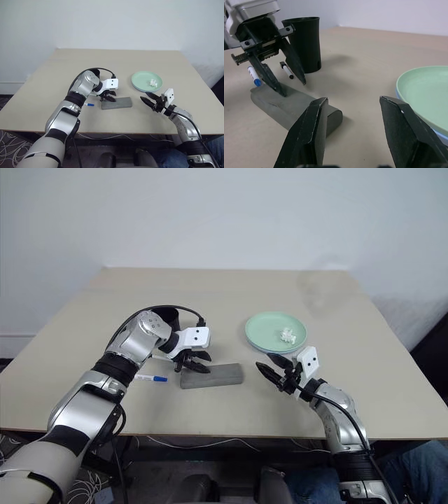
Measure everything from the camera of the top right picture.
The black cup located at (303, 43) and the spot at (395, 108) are 25.8 centimeters apart.
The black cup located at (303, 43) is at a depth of 29.8 centimeters.
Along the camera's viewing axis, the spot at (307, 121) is 7.2 centimeters out.
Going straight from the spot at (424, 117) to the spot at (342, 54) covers 29.3 centimeters.
